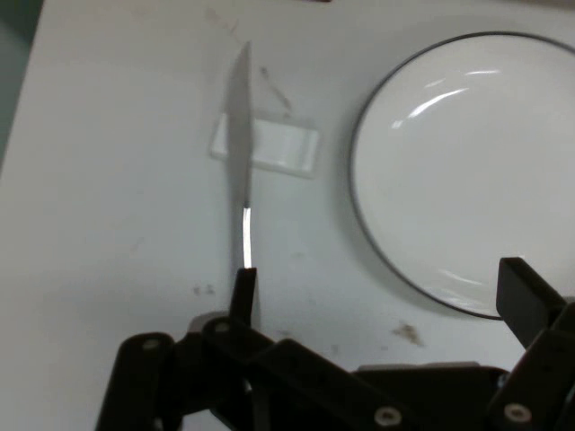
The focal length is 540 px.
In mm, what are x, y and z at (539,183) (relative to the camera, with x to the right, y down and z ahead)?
(162, -20, 355)

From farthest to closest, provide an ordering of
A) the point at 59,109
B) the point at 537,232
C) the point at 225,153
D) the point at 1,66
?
the point at 1,66 > the point at 59,109 > the point at 225,153 > the point at 537,232

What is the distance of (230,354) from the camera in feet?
0.398

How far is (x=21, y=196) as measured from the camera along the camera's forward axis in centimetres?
41.0

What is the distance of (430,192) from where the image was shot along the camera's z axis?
361 mm

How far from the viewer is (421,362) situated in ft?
1.129

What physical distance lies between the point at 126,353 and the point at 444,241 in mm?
268

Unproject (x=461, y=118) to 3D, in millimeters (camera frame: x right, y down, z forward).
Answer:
(116, -64, 366)

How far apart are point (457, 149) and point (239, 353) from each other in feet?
0.929

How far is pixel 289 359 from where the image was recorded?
112 mm

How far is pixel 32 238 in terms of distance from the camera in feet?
1.315

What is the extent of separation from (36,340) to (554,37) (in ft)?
1.370

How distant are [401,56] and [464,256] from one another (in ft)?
0.493

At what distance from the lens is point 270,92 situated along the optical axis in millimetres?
401

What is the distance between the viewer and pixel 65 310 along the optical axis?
1.264ft

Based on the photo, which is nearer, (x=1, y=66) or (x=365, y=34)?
(x=365, y=34)

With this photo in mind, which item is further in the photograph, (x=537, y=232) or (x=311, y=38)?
(x=311, y=38)
